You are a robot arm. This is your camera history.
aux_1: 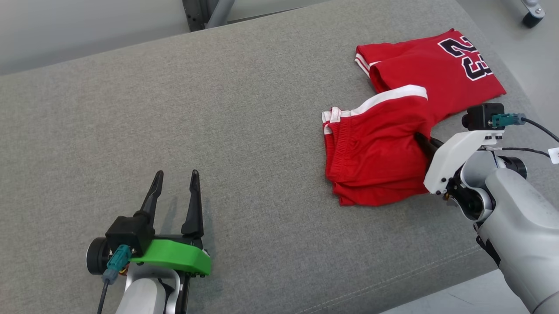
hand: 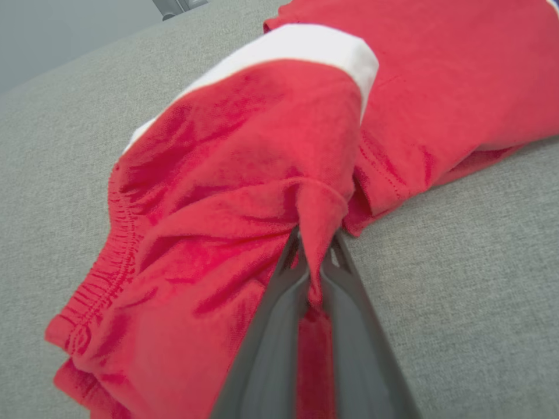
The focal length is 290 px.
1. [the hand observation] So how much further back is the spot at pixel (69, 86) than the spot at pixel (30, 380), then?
roughly 12.1 centimetres
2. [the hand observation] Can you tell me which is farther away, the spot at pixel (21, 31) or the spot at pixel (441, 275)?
the spot at pixel (21, 31)
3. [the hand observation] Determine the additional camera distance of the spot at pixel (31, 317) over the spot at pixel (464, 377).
roughly 7.3 centimetres
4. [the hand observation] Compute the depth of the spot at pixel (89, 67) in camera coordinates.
roughly 30.2 centimetres
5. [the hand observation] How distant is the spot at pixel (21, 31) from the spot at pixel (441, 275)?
roughly 76.6 centimetres
